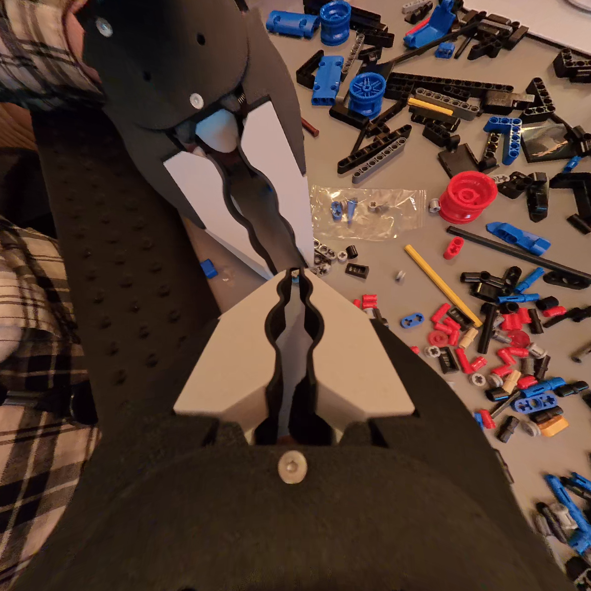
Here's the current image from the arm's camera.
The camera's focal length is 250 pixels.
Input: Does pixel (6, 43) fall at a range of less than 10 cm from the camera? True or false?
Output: False.
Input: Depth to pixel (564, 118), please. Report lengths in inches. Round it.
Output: ~8 in.
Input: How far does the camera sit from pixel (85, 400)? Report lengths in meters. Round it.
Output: ~0.18 m.
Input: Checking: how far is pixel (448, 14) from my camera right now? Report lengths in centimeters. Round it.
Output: ~23 cm.
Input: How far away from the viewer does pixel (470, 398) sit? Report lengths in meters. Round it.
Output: ~0.15 m.
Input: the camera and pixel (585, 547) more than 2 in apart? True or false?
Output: True.
